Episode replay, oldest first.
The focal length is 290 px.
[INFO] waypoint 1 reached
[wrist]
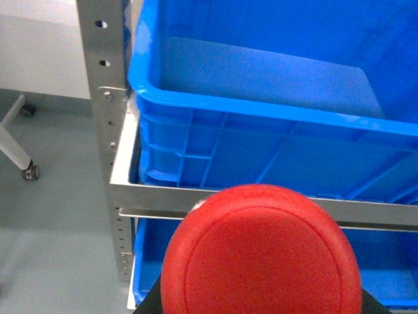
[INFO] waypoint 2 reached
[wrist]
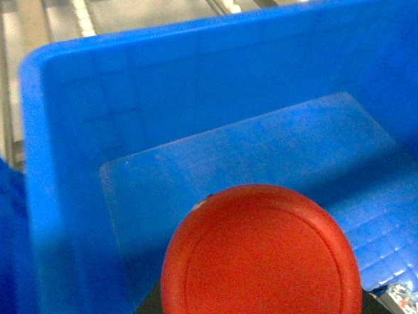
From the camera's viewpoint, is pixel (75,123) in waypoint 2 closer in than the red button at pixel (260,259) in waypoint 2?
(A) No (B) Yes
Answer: A
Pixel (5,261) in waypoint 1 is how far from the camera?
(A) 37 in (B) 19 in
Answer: A
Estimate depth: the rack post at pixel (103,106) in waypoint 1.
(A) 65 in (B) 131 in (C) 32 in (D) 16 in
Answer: D
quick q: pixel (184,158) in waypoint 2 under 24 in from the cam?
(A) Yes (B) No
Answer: A
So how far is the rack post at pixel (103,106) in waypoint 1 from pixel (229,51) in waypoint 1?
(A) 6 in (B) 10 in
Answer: B
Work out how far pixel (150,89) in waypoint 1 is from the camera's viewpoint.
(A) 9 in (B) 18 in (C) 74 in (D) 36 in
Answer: A
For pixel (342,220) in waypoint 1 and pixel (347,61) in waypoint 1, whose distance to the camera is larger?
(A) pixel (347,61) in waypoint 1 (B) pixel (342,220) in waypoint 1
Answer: A
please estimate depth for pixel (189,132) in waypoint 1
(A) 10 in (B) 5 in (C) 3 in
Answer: A
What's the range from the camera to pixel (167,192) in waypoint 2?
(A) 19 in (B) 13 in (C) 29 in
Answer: B
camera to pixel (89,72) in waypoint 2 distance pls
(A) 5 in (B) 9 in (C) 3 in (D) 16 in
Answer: B
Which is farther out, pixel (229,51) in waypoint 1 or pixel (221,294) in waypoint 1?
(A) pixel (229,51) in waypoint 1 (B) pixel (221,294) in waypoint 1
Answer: A
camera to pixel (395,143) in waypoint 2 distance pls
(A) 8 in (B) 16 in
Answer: B
